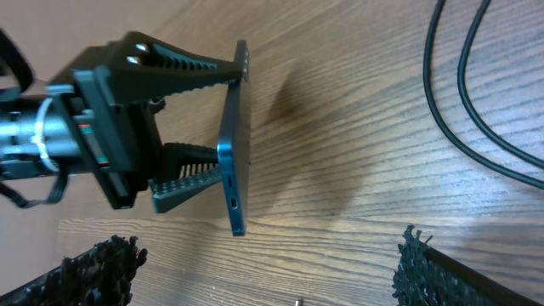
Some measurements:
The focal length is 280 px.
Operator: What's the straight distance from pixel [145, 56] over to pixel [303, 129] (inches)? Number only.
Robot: 6.6
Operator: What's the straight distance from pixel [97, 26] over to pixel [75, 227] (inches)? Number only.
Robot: 18.7
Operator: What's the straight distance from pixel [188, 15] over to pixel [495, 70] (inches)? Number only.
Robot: 17.7
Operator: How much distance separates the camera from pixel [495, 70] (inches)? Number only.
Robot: 7.6
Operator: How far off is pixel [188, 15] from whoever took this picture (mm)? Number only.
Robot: 476
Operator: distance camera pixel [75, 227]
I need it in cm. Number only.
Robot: 67.3
